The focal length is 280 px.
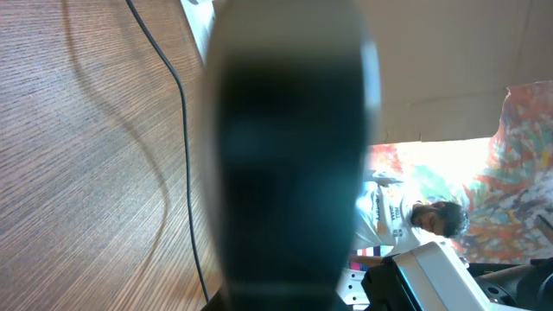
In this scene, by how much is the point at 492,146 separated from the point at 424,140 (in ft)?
6.43

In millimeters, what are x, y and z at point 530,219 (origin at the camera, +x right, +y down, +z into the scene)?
(2344, 588, 2569)

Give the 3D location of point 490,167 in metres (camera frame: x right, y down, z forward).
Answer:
(1.861, 0.094, 2.422)

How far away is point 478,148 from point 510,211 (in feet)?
2.46

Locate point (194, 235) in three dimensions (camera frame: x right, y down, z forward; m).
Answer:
(-0.113, 0.109, 0.384)

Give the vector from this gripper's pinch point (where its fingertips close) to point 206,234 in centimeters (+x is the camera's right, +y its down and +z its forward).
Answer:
(-10.4, 8.2, 31.7)

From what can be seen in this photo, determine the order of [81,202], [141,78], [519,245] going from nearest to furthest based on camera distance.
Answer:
[81,202]
[141,78]
[519,245]

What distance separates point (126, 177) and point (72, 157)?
0.06 metres

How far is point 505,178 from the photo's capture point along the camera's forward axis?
8.035 feet

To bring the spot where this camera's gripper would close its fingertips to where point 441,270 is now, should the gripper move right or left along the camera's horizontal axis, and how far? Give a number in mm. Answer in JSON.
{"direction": "right", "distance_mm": 77}

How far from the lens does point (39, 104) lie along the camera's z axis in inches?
7.63

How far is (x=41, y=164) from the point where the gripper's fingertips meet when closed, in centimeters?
19.2

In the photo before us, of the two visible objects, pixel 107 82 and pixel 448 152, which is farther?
pixel 448 152

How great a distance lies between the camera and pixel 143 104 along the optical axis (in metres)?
0.30

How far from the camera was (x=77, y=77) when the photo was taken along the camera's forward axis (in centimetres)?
22.2

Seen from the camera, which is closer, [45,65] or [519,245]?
[45,65]

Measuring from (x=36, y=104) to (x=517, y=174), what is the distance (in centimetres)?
318.7

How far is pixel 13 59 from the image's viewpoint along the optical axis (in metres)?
0.18

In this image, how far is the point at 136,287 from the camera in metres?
0.27

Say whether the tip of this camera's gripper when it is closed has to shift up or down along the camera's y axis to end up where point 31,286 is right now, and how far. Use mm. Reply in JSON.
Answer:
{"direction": "down", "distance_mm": 53}

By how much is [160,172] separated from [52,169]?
12.2cm

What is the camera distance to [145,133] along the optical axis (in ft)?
0.97

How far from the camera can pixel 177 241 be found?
0.34 m

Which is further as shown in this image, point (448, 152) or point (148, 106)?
point (448, 152)

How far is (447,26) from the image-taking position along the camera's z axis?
2.355 ft

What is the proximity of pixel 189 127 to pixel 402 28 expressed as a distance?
645 millimetres

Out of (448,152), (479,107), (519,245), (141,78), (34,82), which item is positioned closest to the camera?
(34,82)
